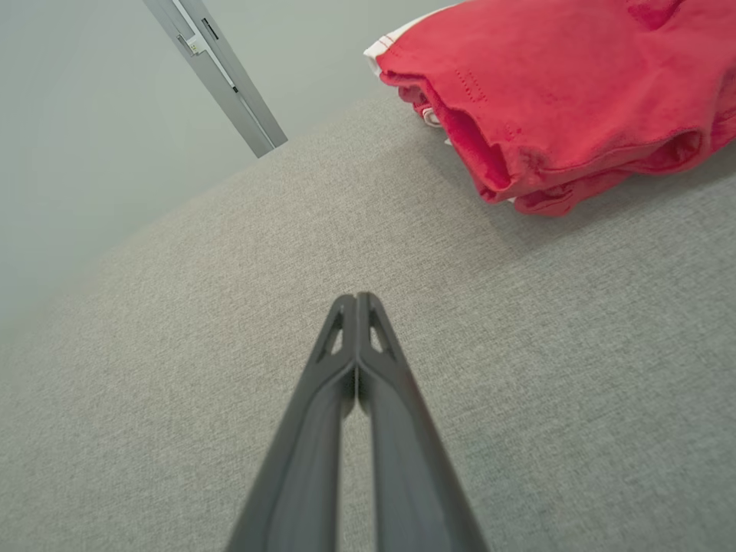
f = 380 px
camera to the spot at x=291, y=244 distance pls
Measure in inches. Approximately 10.7 in.
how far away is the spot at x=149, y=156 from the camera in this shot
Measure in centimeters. It's 63.5 cm away.
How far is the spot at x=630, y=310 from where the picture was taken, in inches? That's 6.3 in.
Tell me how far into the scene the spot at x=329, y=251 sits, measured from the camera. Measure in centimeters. It's roughly 25.2 cm from the lens.
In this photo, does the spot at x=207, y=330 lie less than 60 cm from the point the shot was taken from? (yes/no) Yes
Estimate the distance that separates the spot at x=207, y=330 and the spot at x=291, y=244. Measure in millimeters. I get 84 mm.
